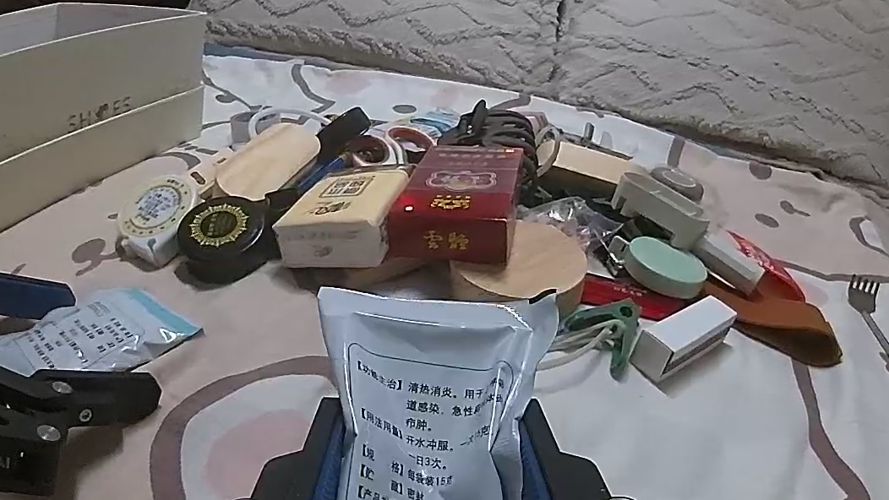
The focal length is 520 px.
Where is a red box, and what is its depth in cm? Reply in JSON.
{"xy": [456, 204], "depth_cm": 23.9}
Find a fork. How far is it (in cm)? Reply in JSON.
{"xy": [864, 288], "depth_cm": 28.1}
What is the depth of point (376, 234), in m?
0.231
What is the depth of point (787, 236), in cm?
37.3
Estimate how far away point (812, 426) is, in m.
0.185
